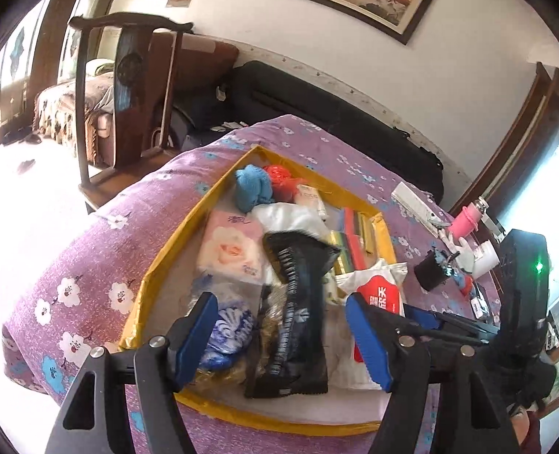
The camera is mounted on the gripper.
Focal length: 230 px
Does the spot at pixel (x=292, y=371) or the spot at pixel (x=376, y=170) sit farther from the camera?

the spot at pixel (x=376, y=170)

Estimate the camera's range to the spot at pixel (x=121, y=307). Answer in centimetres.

around 12.7 cm

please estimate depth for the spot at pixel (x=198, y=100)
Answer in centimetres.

around 119.8 cm

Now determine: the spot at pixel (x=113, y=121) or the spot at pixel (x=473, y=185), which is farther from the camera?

the spot at pixel (x=473, y=185)

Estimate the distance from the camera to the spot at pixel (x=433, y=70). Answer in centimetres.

around 113.7 cm

